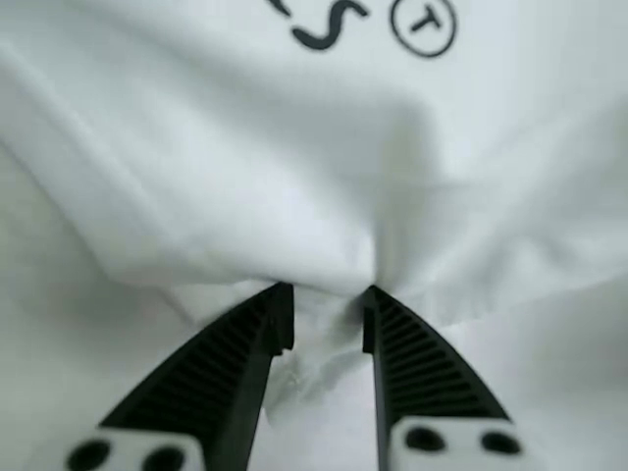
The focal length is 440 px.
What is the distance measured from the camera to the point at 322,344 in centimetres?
17.1

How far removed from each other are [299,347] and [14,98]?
0.12 meters

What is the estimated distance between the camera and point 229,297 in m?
0.16

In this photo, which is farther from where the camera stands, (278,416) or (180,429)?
(278,416)

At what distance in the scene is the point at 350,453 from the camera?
5.77 inches

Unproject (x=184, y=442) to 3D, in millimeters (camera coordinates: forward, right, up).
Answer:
(92, -27, -43)

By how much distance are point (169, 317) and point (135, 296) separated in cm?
1.4

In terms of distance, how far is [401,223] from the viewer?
0.522 ft

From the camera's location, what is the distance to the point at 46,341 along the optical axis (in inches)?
4.65

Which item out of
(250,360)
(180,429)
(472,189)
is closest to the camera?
(180,429)

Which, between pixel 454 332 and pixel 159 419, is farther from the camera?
pixel 454 332

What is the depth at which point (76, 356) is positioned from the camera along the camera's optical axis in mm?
121

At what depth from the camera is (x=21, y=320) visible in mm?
114

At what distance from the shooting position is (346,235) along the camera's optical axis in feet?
0.53

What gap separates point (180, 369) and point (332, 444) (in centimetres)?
5.9

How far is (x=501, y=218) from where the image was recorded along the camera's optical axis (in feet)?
0.52

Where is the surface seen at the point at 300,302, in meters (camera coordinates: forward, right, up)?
(0.167, -0.005, -0.025)

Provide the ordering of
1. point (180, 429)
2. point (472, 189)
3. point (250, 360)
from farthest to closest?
point (472, 189) → point (250, 360) → point (180, 429)

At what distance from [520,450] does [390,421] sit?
27mm

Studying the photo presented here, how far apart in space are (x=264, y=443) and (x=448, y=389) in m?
0.07

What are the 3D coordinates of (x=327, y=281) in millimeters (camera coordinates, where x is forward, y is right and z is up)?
(161, 5, -17)

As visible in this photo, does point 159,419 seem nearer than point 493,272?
Yes

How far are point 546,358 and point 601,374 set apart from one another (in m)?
0.02
